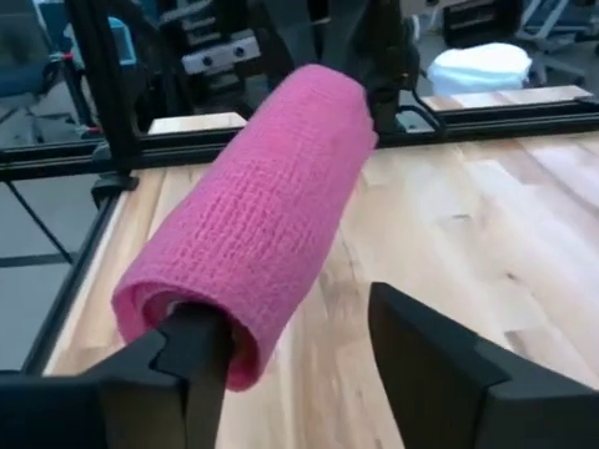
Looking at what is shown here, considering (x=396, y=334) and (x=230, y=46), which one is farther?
(x=230, y=46)

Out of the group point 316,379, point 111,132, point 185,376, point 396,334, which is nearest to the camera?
point 185,376

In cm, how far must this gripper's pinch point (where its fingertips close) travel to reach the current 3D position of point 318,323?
23.6

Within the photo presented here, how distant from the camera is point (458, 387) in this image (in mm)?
68

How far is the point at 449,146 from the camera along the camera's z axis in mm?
582

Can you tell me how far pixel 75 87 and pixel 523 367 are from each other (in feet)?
8.233

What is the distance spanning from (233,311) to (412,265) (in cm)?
32.8

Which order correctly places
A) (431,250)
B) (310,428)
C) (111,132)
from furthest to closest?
(111,132), (431,250), (310,428)

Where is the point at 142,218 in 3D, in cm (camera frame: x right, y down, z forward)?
(-18.4, -0.7, 45.9)

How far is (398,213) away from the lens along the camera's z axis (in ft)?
1.501

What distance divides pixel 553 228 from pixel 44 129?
9.447ft

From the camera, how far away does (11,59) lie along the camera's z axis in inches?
87.76

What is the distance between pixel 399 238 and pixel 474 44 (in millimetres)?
228

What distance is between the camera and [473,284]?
370mm

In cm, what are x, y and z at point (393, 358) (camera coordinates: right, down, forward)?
(2.0, 2.9, 9.0)

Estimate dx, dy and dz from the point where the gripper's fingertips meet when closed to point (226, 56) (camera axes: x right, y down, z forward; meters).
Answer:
(-0.043, -0.113, 0.115)

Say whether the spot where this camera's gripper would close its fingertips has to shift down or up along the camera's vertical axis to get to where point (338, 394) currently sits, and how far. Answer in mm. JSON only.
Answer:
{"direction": "down", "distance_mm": 101}

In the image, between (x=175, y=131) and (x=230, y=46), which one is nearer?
(x=230, y=46)

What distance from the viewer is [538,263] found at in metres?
0.391

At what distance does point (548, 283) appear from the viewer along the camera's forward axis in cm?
37.0

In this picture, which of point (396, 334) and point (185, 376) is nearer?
point (185, 376)

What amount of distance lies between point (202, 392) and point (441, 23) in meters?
0.260

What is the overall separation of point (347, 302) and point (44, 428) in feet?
1.084

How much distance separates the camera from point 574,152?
56.0 cm

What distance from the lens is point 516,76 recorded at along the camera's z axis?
161.0 centimetres

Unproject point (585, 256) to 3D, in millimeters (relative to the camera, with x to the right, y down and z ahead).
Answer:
(266, 30, 398)

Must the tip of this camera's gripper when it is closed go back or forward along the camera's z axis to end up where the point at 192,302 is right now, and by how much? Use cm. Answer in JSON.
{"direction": "back", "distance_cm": 2.5}
